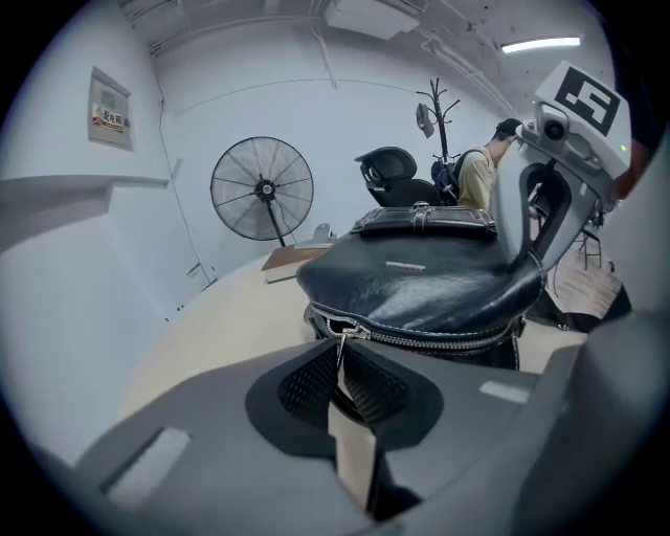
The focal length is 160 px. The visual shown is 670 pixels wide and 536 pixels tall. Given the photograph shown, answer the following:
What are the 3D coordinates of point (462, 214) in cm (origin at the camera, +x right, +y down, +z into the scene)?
(19.0, -7.5, 19.9)

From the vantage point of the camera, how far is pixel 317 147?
126.8 centimetres

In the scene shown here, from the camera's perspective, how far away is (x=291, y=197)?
112.9 centimetres

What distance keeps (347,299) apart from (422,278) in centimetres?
7.3

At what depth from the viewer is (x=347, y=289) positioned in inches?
5.77

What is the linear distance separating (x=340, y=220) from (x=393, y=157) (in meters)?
1.044

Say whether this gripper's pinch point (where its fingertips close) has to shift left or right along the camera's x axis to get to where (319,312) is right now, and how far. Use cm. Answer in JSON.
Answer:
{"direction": "left", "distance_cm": 2.5}

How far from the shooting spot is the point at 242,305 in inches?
13.96

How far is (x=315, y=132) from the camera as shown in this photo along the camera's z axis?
3.991ft

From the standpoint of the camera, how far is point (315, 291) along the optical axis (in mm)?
163

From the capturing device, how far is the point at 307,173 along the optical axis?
3.505 feet

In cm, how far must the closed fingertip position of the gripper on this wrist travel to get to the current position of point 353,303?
3.2

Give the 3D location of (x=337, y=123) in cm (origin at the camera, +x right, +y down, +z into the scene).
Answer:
(0.0, -138.0, 125.7)

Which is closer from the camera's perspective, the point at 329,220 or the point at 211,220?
the point at 211,220

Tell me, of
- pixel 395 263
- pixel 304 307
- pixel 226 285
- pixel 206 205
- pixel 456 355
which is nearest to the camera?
pixel 456 355

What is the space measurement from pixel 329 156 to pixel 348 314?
63.32 inches

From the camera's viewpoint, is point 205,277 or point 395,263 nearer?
point 395,263

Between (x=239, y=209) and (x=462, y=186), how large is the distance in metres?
1.345

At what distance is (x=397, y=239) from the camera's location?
213 mm

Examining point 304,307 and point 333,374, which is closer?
point 333,374

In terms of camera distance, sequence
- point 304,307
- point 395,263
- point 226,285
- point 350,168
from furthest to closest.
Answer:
1. point 350,168
2. point 226,285
3. point 304,307
4. point 395,263

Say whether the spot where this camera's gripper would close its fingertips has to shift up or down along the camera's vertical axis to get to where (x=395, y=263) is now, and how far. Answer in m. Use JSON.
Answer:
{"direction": "up", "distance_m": 0.053}

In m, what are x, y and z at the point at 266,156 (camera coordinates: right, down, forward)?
(-0.493, -0.739, 0.921)

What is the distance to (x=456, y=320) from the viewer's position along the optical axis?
93 millimetres

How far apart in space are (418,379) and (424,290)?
0.080 meters

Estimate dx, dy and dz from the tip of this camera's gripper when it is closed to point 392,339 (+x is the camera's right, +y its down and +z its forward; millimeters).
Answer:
(36, 8, 6)

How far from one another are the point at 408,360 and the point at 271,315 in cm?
29.6
